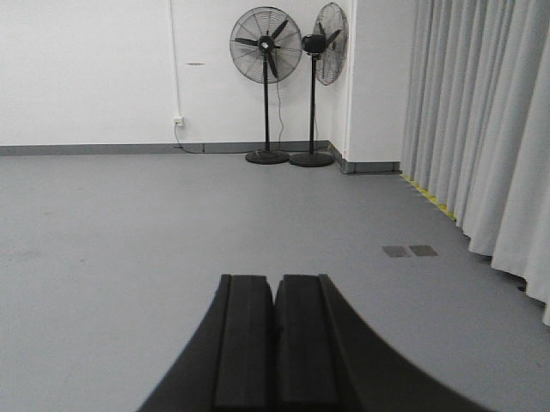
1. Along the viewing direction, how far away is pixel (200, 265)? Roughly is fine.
Roughly 7 ft.
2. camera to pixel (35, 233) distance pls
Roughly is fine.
I'd estimate 8 ft.
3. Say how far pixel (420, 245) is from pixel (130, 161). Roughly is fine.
Roughly 8 ft in a straight line.
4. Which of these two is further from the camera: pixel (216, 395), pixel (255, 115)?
Looks like pixel (255, 115).
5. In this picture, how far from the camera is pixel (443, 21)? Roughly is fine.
The camera is 8 ft from pixel (443, 21).
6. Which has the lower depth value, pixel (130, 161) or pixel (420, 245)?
Pixel (420, 245), by the look of it.
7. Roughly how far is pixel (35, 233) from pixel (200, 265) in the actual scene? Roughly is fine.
It's about 3 ft.
